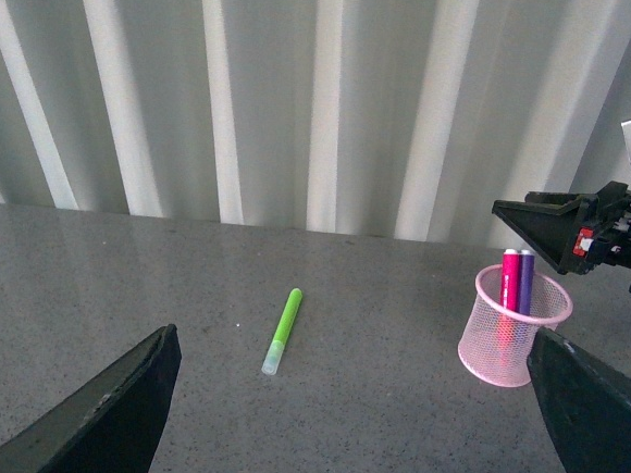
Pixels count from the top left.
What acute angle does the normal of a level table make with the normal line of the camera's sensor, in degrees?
about 61 degrees

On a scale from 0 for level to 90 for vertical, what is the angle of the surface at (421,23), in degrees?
about 81 degrees

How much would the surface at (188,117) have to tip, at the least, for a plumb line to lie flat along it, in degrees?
about 4 degrees

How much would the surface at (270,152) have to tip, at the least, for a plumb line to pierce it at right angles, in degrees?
about 87 degrees

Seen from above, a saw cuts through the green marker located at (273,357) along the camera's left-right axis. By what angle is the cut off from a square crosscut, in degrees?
about 10 degrees

